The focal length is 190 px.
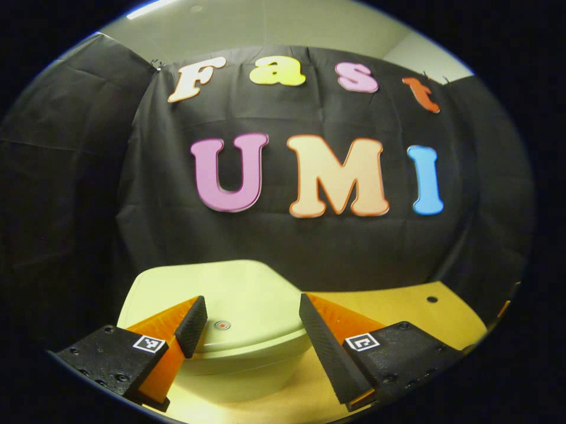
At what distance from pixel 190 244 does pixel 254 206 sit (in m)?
0.311

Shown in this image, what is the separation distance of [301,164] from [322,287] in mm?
502

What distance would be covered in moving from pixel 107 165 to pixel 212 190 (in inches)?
18.13

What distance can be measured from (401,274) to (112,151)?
129.0 cm

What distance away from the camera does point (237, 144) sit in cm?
57.8

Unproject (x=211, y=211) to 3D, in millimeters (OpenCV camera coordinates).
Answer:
(-248, -4, 622)

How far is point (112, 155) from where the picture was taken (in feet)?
1.587

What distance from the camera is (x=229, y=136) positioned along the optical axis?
1.914 feet

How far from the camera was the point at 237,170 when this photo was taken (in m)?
0.600

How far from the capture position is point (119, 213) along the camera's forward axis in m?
0.575

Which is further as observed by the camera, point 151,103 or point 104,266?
point 151,103

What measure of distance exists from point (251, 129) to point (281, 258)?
512 millimetres

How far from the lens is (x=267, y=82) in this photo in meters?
0.573

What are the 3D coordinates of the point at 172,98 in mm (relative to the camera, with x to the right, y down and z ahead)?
(-453, -575, 571)

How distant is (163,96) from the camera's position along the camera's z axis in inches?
22.37

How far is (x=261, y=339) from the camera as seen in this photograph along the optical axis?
118 millimetres

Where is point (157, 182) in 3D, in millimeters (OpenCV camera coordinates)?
(-486, -135, 613)

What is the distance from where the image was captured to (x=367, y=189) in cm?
57.9

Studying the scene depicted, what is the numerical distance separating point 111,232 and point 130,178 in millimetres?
274

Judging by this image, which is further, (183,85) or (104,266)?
(183,85)
